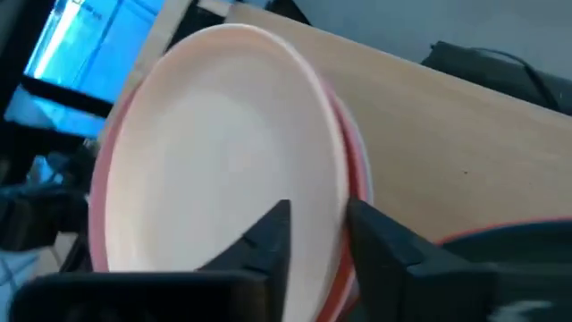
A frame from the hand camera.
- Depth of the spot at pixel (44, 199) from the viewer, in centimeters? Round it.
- 39 cm
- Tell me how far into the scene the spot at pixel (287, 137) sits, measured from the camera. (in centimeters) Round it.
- 15 cm
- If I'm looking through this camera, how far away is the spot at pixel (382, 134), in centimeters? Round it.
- 16 cm
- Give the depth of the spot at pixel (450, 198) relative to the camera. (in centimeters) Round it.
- 14 cm
